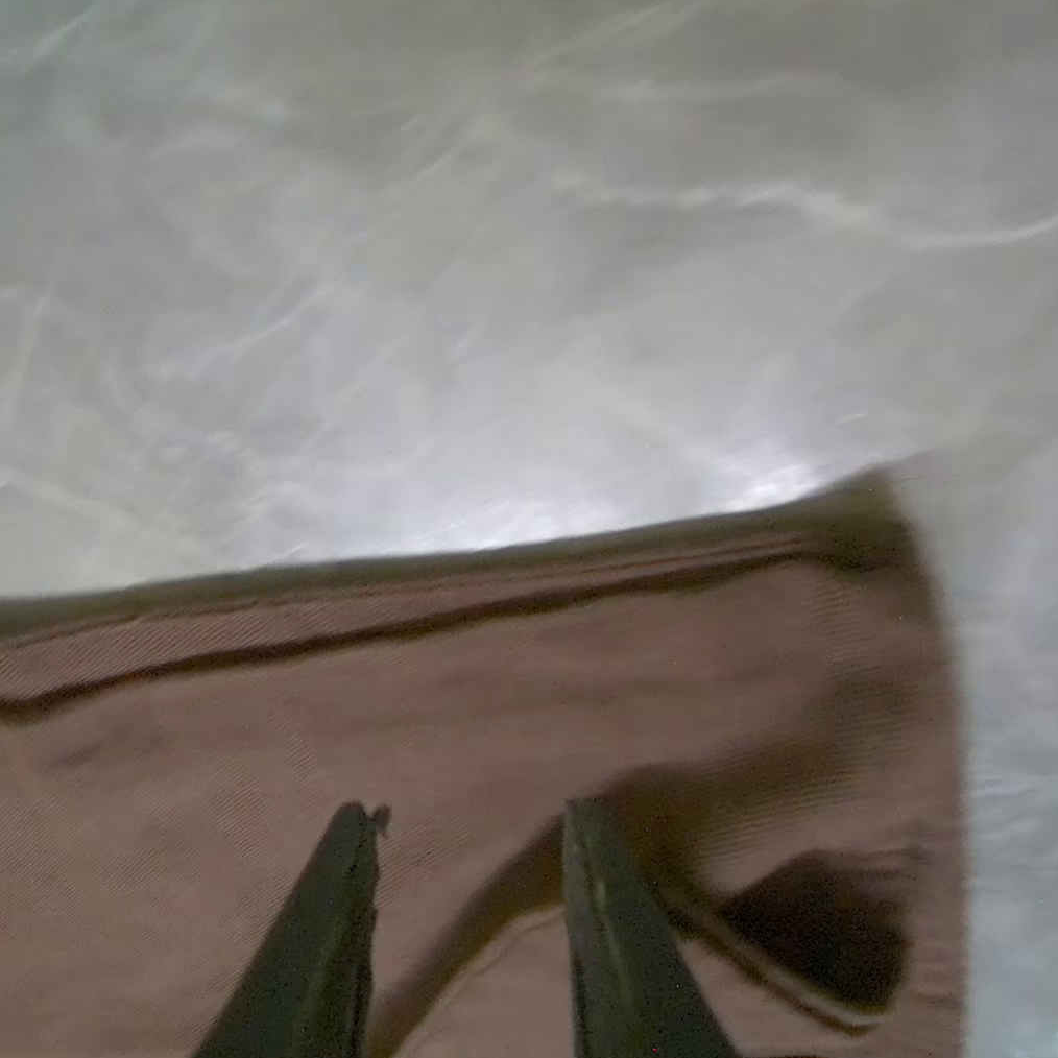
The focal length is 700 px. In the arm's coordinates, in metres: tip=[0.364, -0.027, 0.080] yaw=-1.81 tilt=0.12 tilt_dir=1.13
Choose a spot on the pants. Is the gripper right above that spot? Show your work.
Pants: pixel (81, 791)
Going straight down, the gripper lands at: (482, 540)
Error right in the picture ~ -0.116 m
Error up in the picture ~ -0.090 m
Picture right, in the arm's axes = (cos(yaw), sin(yaw)) = (cos(-1.81), sin(-1.81)) = (-0.237, -0.972)
Picture up, in the arm's axes = (-sin(yaw), cos(yaw)) = (0.972, -0.237)
Move = error right * picture right + error up * picture up = -0.116 * (-0.237, -0.972) + (-0.090) * (0.972, -0.237) = (-0.060, 0.134) m
New position = tip + move = (0.364, -0.027) + (-0.060, 0.134) = (0.304, 0.107) m
Length of the move = sqrt((-0.060)**2 + 0.134**2) = 0.147 m
Lined up (within 0.02 m)? 0.147 >= 0.02, so no
